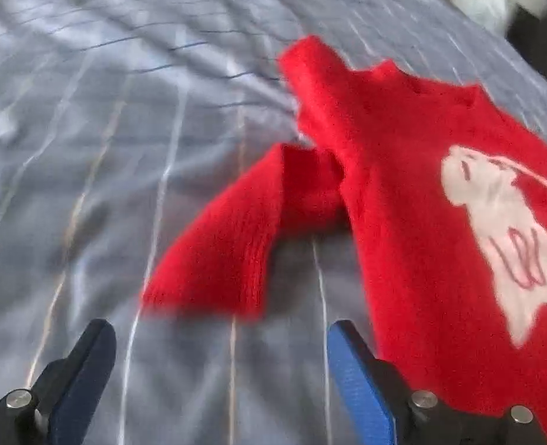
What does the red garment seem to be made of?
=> It seems to be made of a soft, fuzzy knitted fabric.
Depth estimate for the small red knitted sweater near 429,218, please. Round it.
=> 25 cm
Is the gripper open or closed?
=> The gripper is open, with its two fingers apart.
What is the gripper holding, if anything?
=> nothing
